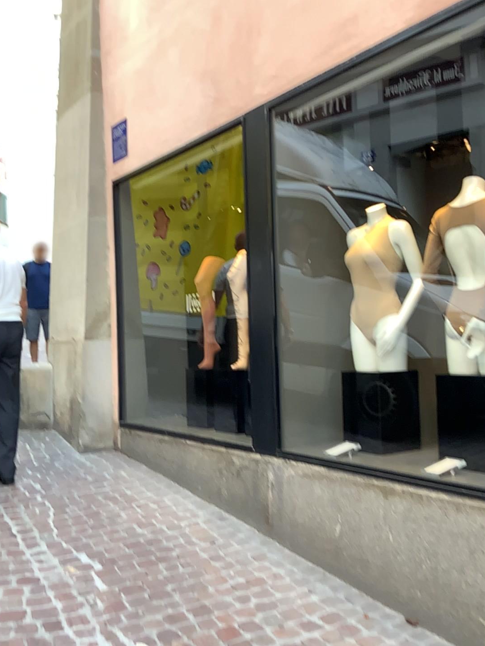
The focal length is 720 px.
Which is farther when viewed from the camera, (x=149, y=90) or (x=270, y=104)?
(x=149, y=90)

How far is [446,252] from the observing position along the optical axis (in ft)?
10.1

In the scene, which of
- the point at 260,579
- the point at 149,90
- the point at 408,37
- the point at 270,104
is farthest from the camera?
the point at 149,90

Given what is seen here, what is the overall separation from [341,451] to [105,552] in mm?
1241

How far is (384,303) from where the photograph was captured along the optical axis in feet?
11.5

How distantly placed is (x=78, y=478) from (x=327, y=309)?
1.96 metres

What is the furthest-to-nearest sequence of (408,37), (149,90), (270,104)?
1. (149,90)
2. (270,104)
3. (408,37)

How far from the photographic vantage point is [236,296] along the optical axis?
371 centimetres

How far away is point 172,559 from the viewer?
3.38 metres

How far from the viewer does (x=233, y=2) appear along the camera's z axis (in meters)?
3.93

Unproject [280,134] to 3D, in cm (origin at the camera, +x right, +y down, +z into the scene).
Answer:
(20, -99, 377)

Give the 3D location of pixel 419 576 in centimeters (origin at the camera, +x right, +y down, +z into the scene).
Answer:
(70, 100, 282)

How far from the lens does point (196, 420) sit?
14.3 ft

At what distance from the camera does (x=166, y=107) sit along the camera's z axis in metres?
4.60

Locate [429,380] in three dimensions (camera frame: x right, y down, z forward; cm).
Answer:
(102, 31, 388)

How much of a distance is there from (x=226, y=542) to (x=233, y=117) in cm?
227

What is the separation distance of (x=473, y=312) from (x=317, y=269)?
1079mm

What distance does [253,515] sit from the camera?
383cm

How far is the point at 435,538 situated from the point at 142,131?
3.33 meters

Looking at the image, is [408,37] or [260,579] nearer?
[408,37]

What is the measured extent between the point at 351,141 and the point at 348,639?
2.59 metres

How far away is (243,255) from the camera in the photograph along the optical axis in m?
3.71
